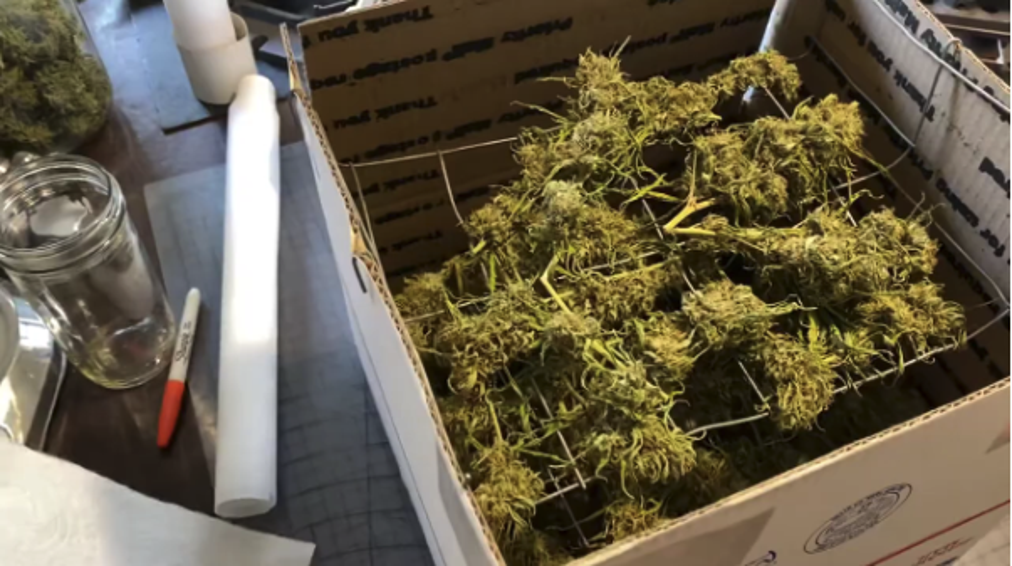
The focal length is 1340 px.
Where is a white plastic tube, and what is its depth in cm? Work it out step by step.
Location: (249, 308)
Edges: (245, 516), (255, 76)
Size in the image = √((255 - 245)² + (516 - 76)²) = 440 px
Physical size ≈ 31.2 cm
Depth = focal length · physical size / size in the image = 1340 · 31.2 / 440 = 95.0 cm
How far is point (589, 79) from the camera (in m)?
0.813
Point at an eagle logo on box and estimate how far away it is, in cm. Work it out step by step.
Location: (858, 518)
Edges: (804, 550), (910, 486)
Size in the image = √((910 - 804)² + (550 - 486)²) = 124 px
Physical size ≈ 6.9 cm
Depth = focal length · physical size / size in the image = 1340 · 6.9 / 124 = 74.6 cm
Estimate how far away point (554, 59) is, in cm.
89.5
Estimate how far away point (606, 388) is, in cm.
69.7
